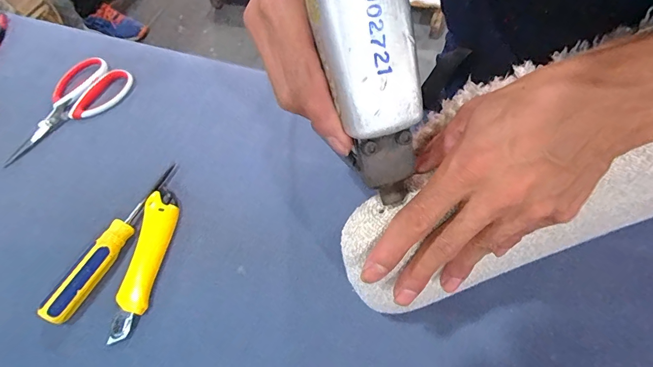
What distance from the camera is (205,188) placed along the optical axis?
0.464 m

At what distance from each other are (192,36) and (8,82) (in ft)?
4.082

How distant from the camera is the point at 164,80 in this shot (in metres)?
0.561

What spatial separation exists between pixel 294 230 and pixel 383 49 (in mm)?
282

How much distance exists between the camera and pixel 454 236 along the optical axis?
23.1cm

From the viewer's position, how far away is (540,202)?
21.3 centimetres

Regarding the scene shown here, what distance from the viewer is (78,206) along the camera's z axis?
1.526ft

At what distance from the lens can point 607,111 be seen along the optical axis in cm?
19.7

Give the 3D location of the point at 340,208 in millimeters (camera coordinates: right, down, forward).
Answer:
(16, 27, 435)

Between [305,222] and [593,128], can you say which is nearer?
[593,128]

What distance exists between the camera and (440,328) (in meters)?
0.376

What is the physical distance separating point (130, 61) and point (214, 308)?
390 mm

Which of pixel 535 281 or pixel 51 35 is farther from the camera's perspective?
pixel 51 35

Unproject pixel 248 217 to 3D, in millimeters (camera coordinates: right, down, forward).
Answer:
(-88, 39, 441)

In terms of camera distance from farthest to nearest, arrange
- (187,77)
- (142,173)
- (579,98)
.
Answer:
1. (187,77)
2. (142,173)
3. (579,98)

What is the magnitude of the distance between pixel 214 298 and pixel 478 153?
12.01 inches

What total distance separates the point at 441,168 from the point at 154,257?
32.6 cm

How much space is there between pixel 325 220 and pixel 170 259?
0.172 metres

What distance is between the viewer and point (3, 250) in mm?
445

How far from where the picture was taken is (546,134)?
20.2 centimetres

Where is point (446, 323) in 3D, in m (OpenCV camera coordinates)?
(0.116, 0.136, 0.378)

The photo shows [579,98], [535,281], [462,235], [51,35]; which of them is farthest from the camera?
[51,35]

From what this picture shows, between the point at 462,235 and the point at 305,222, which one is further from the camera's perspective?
the point at 305,222
